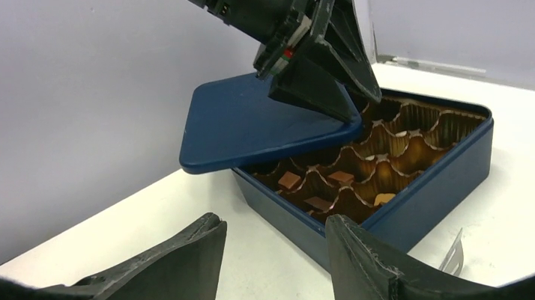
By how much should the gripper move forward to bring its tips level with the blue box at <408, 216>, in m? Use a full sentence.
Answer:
Looking down the gripper's axis, the fingertips are behind the blue box at <408, 216> by 0.047 meters.
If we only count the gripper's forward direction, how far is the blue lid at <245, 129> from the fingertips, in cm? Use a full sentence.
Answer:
Moving straight along its axis, the tool tip reaches the level of the blue lid at <245, 129> after 17.5 centimeters.
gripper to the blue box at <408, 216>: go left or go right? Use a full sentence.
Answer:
To reach the blue box at <408, 216>, the hand has to go right.
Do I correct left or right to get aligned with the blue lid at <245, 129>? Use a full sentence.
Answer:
In this image, the blue lid at <245, 129> sits on the gripper's left.
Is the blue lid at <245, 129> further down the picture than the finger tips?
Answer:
No.
